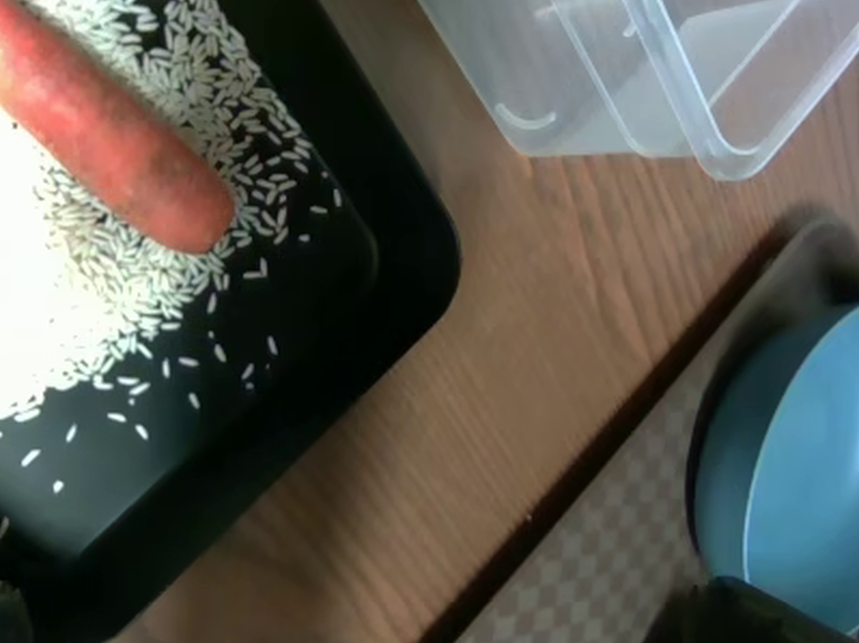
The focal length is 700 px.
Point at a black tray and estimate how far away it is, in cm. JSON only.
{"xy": [93, 566], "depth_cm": 22.6}
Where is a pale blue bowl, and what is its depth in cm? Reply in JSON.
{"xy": [832, 426], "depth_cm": 42.7}
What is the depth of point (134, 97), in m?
0.21
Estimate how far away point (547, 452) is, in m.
0.33
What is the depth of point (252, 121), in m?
0.23
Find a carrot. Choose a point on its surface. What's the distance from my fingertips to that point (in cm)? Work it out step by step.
Where the fingertips would meet: pixel (353, 618), depth: about 9.5 cm
Carrot: pixel (119, 147), depth: about 18.9 cm
Forward = object depth - fingertip depth = 18.9 - 9.5 = 9.4 cm
Right of the fingertips: about -6.4 cm
Down from the fingertips: about -9.5 cm
Total distance = sqrt(forward^2 + right^2 + down^2) = sqrt(9.4^2 + (-6.4)^2 + (-9.5)^2) = 14.8 cm
